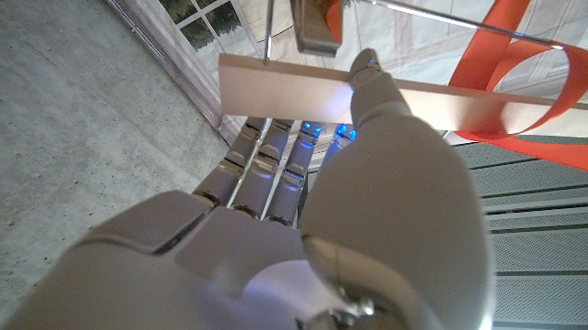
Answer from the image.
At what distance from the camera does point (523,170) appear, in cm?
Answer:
115.7
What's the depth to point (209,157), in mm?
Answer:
816
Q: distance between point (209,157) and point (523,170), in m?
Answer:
1.664
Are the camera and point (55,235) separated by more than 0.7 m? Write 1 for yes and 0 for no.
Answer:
0
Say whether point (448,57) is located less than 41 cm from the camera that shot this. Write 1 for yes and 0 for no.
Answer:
0
